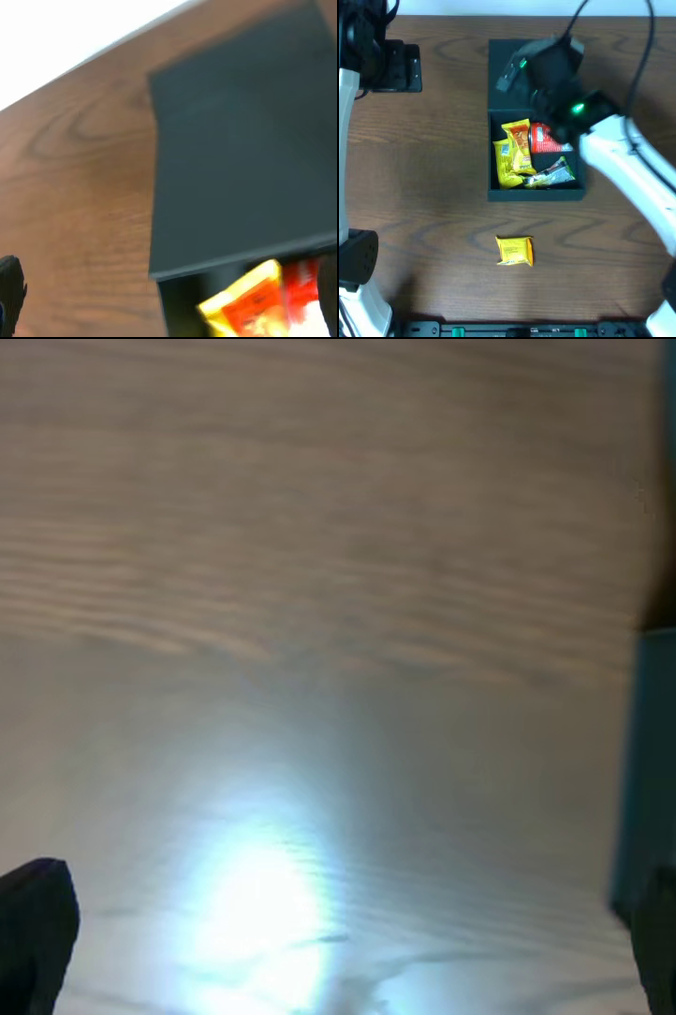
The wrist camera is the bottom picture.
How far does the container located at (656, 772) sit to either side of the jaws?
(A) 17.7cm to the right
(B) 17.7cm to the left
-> A
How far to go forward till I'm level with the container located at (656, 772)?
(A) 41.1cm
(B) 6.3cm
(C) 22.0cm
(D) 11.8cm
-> C
